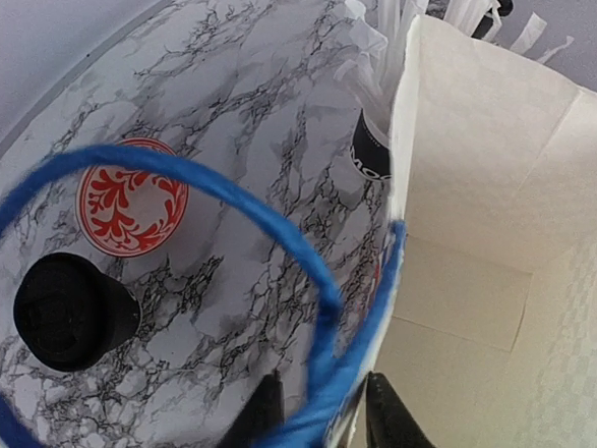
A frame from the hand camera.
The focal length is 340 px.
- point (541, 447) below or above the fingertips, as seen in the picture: below
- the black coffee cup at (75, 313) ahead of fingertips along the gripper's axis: 7.9 cm
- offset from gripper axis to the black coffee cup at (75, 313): 17.0 cm to the left; 5.6 cm down
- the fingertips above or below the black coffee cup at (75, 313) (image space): below
